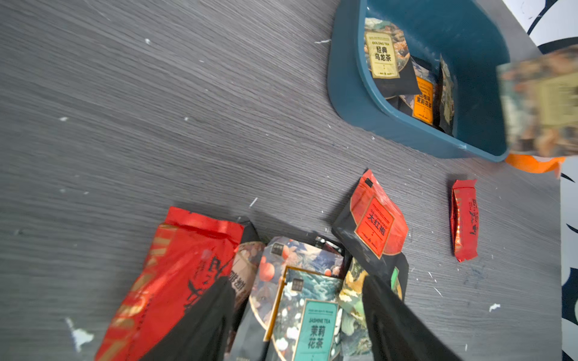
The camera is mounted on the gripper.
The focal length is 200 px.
Looking at the red label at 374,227 and the red-labelled sachet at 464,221, the one lying farther from the gripper's fingertips is the red-labelled sachet.
In this shot, the vertical image direction of the teal storage box at 448,28 with respect to the red-labelled sachet is up.
To line the teal storage box at 448,28 up with the gripper, the robot's other arm would have to move it in this image to the left.
